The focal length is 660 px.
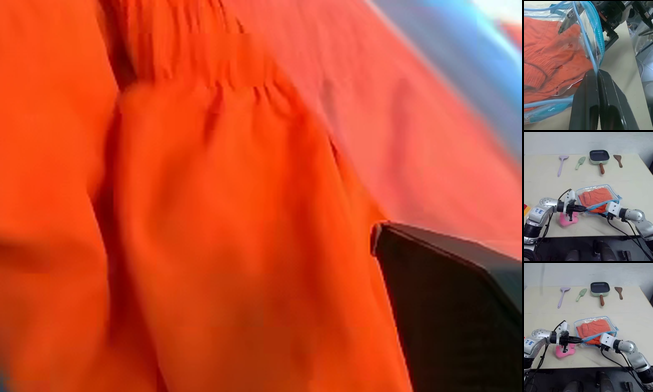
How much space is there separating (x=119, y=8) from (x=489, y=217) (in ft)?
0.332

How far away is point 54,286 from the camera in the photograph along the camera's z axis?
0.098 m

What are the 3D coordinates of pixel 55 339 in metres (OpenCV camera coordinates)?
(-0.031, 0.022, 0.096)

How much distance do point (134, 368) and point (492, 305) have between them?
54 millimetres

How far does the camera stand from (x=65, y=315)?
0.098 m

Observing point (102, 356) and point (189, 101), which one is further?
point (189, 101)

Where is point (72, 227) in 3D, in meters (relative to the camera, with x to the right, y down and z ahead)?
(-0.030, 0.005, 0.101)

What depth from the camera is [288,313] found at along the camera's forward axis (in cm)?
11.4

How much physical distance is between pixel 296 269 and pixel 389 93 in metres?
0.065

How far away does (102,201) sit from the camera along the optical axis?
111mm

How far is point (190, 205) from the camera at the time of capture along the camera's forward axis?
0.382 feet

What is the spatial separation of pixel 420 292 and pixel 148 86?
2.61 inches

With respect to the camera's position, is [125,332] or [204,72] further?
[204,72]

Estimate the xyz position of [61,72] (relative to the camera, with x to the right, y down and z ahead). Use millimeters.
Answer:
(-35, -22, 112)

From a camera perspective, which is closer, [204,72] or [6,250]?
[6,250]

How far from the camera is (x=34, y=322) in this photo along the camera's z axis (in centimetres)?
9.4

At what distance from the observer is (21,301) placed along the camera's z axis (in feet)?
0.308

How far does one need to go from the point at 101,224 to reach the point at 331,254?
0.042m

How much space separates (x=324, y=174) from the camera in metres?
0.135

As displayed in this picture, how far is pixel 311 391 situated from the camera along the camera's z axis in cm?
10.9

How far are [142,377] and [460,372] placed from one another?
0.047m
